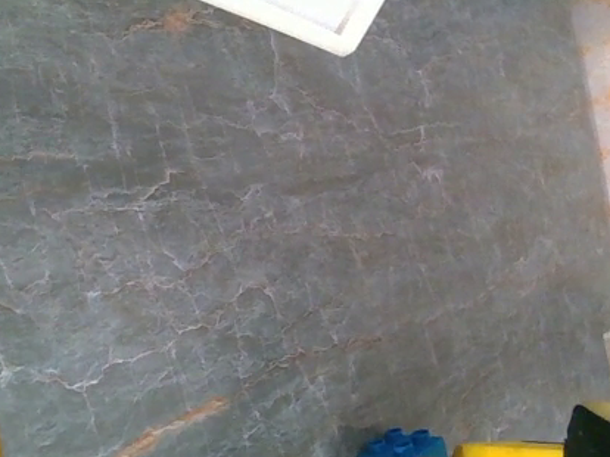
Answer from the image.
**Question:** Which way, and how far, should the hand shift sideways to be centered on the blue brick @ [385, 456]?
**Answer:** I'd say 5.1 centimeters right.

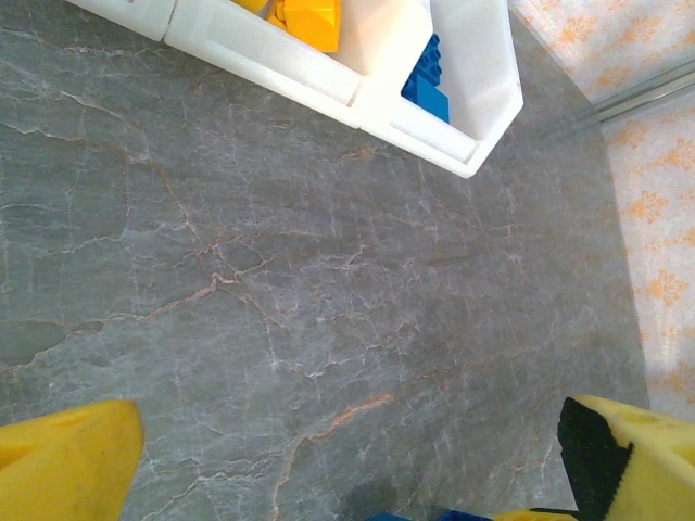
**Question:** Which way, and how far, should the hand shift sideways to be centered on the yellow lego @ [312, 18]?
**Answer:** I'd say 2.2 centimeters left.

